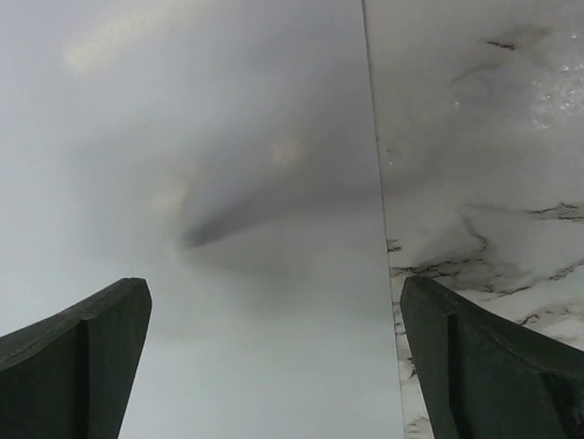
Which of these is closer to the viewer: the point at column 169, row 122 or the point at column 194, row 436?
the point at column 169, row 122
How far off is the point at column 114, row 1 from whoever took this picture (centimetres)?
13.1 centimeters
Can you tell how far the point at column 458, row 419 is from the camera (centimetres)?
10.2 centimeters
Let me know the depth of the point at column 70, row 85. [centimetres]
14.7 centimeters
